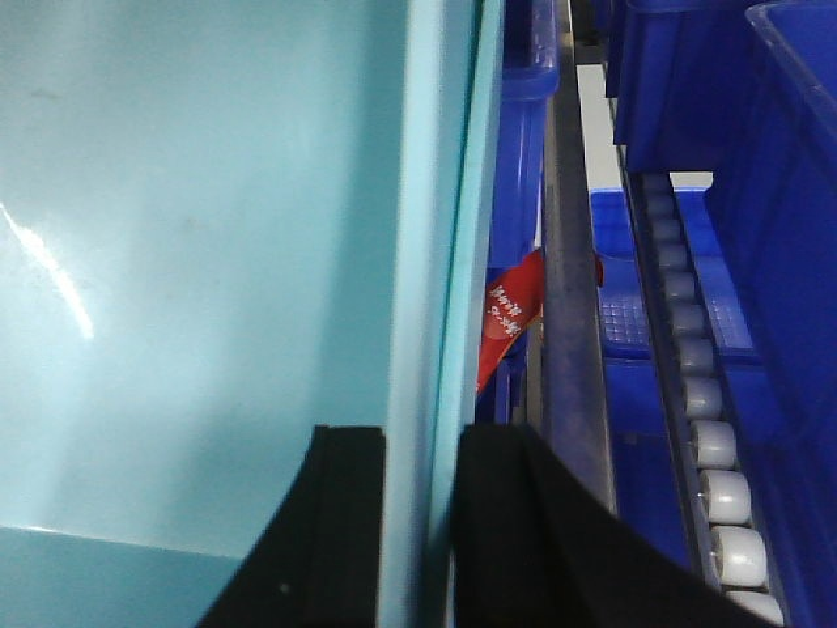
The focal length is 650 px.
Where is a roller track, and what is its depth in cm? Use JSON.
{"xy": [700, 433], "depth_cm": 42.1}
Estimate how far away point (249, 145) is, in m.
0.23
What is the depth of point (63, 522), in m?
0.22
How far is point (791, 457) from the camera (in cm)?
40.7
